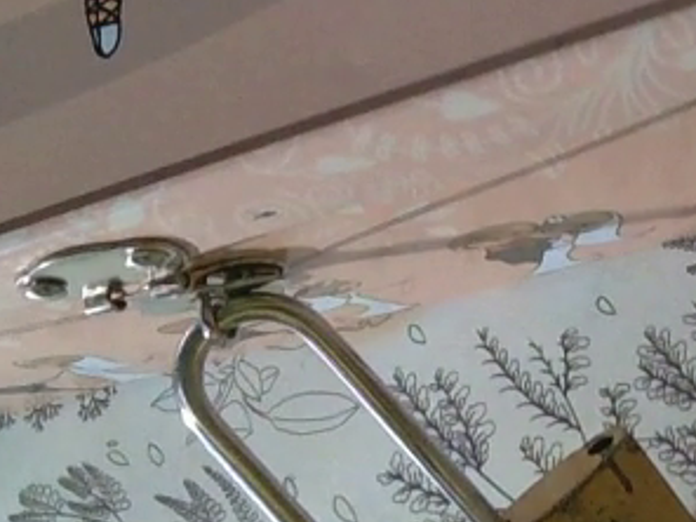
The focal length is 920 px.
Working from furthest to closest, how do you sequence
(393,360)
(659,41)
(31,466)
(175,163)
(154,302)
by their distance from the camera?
(31,466) → (393,360) → (154,302) → (175,163) → (659,41)

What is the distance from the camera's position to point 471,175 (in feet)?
0.344

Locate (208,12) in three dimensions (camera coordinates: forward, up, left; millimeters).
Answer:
(103, 26, 15)

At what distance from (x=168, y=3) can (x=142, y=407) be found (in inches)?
4.80

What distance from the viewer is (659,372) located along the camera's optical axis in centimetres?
15.4

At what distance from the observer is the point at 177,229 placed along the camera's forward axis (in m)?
0.109

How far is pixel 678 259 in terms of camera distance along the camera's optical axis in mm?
156

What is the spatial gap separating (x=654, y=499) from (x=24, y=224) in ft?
0.314

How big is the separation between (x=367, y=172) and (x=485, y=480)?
87mm

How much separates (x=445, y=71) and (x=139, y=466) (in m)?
0.145

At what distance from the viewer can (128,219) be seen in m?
0.107

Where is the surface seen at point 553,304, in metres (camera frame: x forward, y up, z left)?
(0.166, -0.008, -0.038)

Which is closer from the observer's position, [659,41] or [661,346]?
[659,41]

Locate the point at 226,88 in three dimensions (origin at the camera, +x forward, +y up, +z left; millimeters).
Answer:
(100, 18, 12)

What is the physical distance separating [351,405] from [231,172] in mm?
94

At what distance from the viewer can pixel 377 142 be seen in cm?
9.3

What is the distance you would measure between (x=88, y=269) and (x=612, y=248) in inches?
3.28

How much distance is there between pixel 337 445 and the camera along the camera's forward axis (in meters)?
0.183

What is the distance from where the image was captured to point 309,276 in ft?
0.455

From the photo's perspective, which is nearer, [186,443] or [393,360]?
[393,360]

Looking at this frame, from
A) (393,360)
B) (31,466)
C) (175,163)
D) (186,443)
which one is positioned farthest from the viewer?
(31,466)

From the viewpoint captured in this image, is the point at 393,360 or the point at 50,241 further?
the point at 393,360

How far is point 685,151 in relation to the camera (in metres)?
0.108
